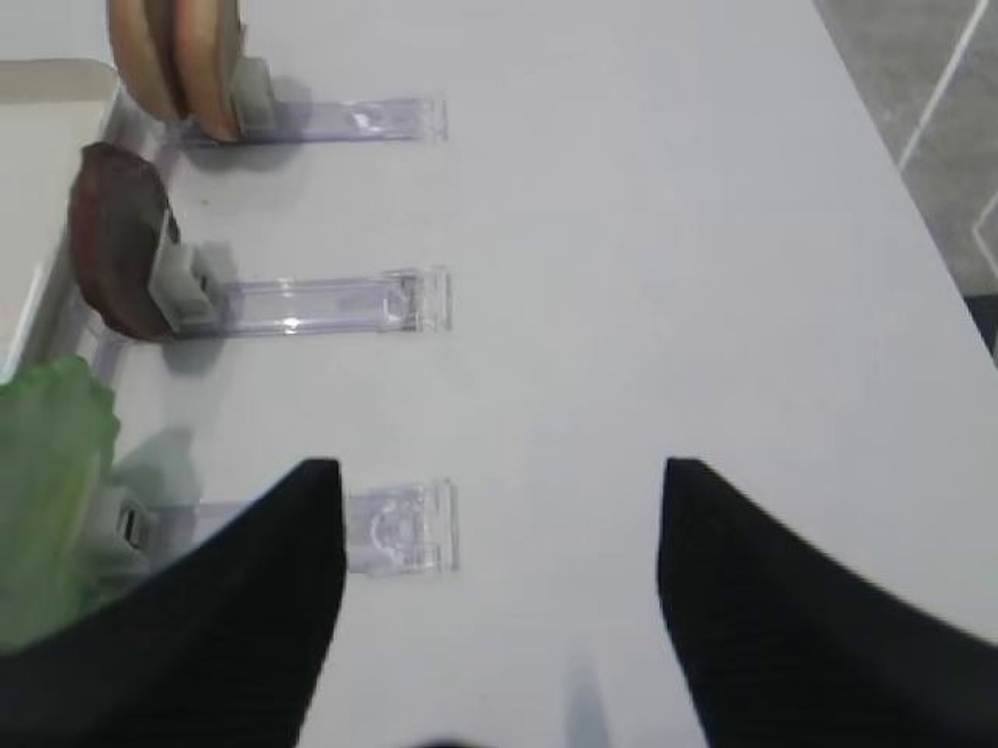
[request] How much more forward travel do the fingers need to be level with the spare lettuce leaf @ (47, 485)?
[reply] 5.0 in
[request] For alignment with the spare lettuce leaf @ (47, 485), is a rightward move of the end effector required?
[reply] no
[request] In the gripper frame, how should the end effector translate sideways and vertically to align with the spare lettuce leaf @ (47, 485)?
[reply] left: 6.2 in, down: 2.9 in
